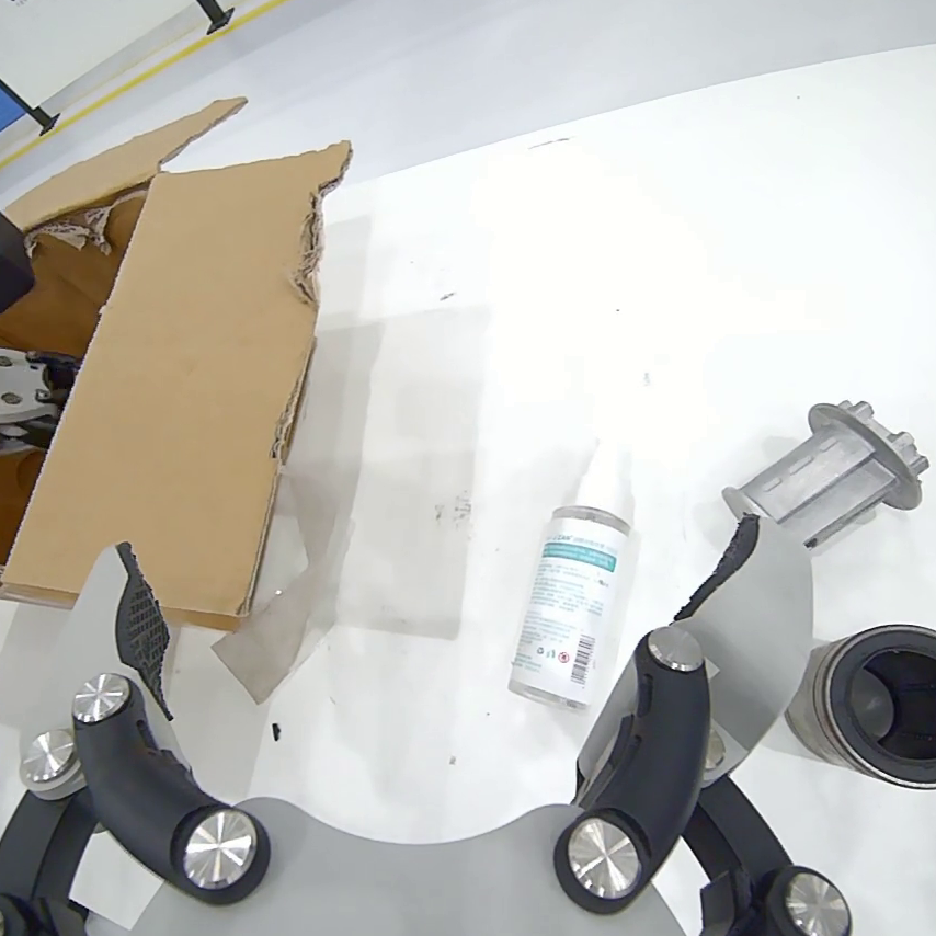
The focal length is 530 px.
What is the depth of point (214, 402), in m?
0.222
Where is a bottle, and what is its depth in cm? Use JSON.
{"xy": [566, 634], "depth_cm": 24.1}
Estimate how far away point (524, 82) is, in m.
1.431
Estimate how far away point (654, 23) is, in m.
1.311
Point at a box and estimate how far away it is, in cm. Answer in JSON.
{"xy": [181, 284], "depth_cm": 25.1}
